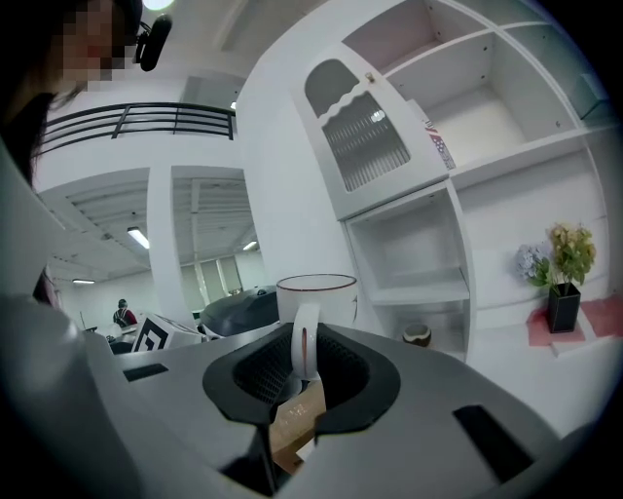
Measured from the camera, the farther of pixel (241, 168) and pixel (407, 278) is pixel (241, 168).
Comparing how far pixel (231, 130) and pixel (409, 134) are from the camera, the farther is pixel (231, 130).
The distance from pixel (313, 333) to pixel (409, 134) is 40.4 cm.
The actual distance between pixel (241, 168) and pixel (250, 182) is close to 28.9 cm.
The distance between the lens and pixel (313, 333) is 9.2 cm.
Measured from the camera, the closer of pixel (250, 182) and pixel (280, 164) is pixel (280, 164).
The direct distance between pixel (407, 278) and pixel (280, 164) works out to 109.3 cm.
